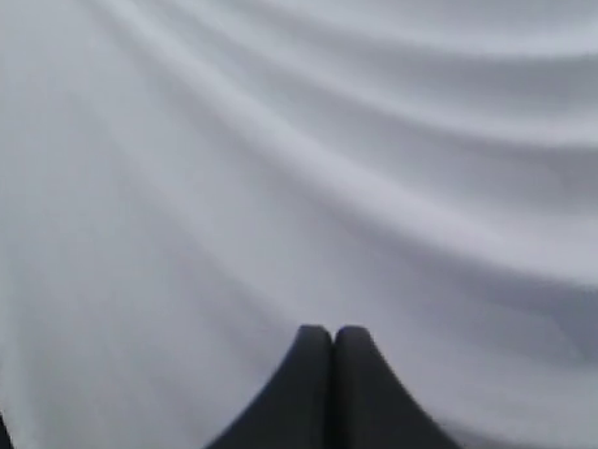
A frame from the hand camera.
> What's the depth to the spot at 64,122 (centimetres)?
It's about 90.8 cm away.
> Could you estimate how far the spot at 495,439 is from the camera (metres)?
The depth is 1.047 m.
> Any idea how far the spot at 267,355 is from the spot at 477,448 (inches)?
I'd say 14.8 in.
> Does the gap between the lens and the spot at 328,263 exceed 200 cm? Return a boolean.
false
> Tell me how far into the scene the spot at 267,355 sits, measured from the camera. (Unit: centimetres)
Looks like 101.5 cm.
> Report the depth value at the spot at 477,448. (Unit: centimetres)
Estimated at 105.0 cm.
